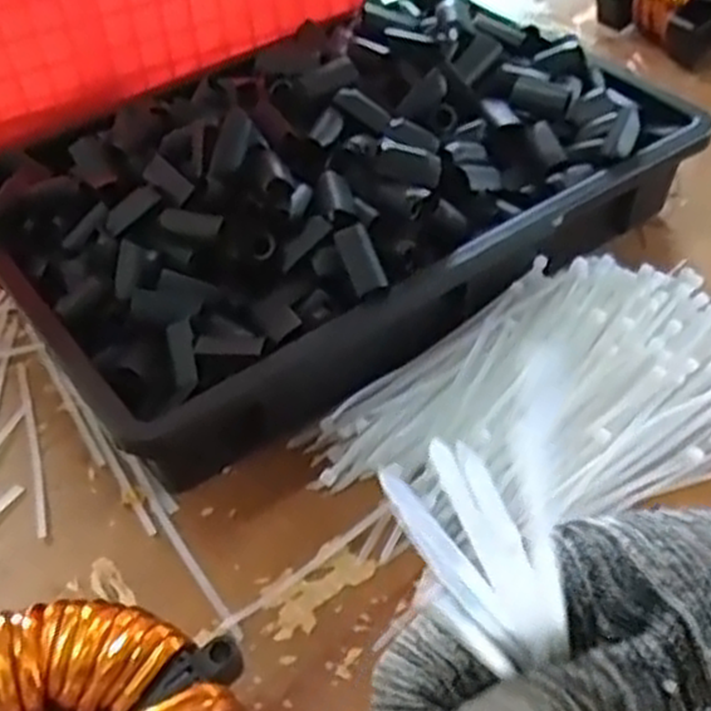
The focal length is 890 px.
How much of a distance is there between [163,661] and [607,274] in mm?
299

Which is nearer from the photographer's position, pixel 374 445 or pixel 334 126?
pixel 374 445

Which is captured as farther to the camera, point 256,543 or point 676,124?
point 676,124

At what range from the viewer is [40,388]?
18.53 inches

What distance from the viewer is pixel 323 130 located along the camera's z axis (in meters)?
0.473

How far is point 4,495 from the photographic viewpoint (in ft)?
1.389

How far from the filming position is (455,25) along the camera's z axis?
0.527 metres

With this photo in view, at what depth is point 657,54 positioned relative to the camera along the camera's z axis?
25.96 inches

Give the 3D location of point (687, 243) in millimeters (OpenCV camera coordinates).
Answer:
(196, -66, 531)

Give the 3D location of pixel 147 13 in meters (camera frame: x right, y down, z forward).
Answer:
(-0.127, -0.209, 0.558)

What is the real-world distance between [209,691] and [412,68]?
0.357 meters

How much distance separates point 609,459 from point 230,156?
23.1 centimetres

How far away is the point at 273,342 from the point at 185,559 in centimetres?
10.5

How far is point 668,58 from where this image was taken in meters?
0.658

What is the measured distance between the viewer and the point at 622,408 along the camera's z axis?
421 mm

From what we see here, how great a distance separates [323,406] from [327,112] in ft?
0.515

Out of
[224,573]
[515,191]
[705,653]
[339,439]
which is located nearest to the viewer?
[705,653]

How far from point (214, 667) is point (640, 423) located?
22.7 cm

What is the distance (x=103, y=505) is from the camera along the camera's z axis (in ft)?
1.375

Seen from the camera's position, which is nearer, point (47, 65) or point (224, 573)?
point (224, 573)

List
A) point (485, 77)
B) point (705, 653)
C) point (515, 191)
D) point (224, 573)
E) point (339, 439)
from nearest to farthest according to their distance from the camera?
1. point (705, 653)
2. point (224, 573)
3. point (339, 439)
4. point (515, 191)
5. point (485, 77)

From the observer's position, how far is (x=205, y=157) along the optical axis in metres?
0.440

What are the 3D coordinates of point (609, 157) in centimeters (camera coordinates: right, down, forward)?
(13.3, -10.3, 47.1)
